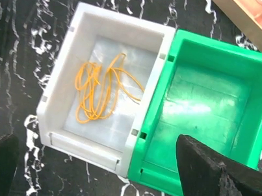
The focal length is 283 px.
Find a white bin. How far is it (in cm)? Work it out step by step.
Location: (58, 101)
Edges: (76, 157), (125, 14)
Apparent size = sqrt((125 - 76)^2 + (157 - 14)^2) = 151 px
Actual size: about 18.2 cm
Distance from the camera = focal length * actual size / apparent size = 283 * 18.2 / 151 = 34.1 cm
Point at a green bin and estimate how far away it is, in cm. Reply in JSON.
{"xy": [208, 117], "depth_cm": 36.6}
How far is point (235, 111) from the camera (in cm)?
36.1
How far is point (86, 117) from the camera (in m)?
0.394
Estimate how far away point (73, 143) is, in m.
0.351
